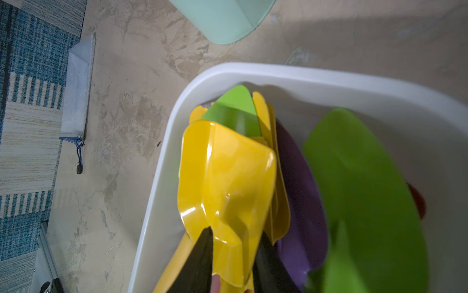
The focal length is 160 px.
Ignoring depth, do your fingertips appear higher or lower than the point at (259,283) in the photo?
higher
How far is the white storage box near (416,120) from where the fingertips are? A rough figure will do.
roughly 10 cm
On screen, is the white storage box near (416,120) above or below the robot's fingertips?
above
